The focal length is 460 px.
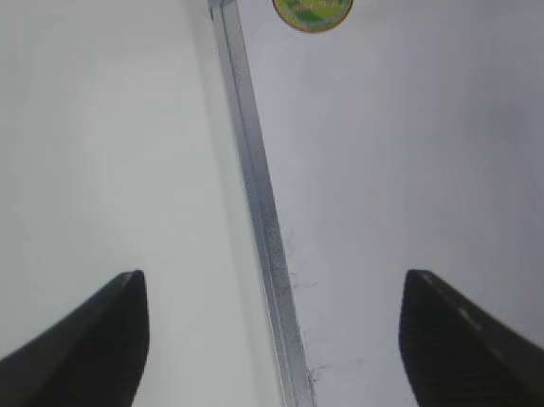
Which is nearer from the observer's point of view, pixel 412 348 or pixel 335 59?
pixel 412 348

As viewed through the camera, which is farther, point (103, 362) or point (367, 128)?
point (367, 128)

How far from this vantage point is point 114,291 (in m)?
0.104

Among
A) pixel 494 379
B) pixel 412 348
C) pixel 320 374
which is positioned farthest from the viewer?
pixel 320 374

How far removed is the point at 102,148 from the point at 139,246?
0.219ft

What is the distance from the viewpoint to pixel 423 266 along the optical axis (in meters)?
0.295

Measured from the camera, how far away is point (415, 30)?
0.304m

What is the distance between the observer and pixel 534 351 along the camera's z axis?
0.270 feet

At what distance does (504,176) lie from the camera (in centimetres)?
30.2

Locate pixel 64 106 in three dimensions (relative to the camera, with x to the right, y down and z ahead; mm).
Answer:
(-132, -62, 294)

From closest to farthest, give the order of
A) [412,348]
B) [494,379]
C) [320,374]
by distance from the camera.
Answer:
[494,379], [412,348], [320,374]

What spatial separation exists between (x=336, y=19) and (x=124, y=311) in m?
0.256

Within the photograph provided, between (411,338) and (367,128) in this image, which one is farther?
(367,128)

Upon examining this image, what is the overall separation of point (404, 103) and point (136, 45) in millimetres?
177

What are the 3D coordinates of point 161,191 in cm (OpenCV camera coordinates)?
(-7.0, -0.8, 29.4)

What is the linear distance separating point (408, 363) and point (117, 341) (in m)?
0.068

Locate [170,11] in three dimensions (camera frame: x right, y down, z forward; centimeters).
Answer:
(-6.7, -12.6, 30.1)

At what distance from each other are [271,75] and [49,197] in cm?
15.9

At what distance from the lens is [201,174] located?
0.971 ft

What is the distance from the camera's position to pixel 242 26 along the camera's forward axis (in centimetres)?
29.7

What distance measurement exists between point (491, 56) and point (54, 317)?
322 mm

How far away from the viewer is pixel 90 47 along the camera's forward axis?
0.297m

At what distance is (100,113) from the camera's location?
29.5cm
